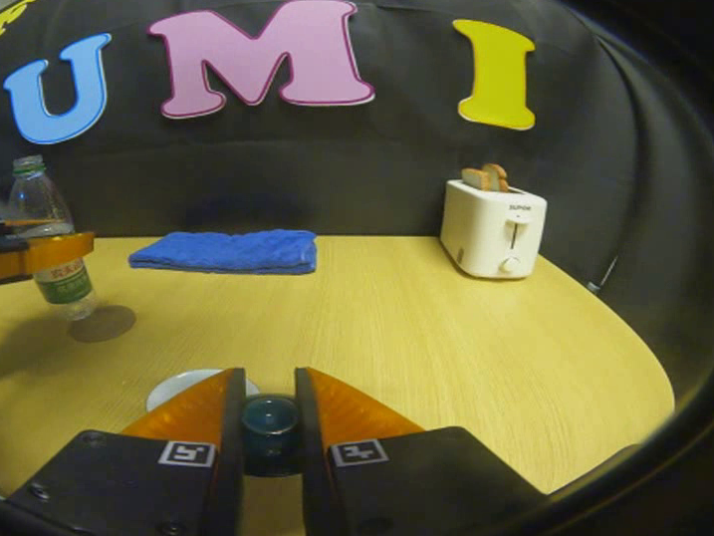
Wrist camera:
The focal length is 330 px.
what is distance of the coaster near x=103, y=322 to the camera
Around 333 mm

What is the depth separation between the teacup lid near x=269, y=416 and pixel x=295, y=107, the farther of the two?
Around 394 mm

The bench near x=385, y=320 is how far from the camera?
Around 406 mm

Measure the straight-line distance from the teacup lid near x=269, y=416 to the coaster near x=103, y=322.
Around 390 mm

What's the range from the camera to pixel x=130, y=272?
Around 486 mm

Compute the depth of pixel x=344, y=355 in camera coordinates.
Around 335 mm

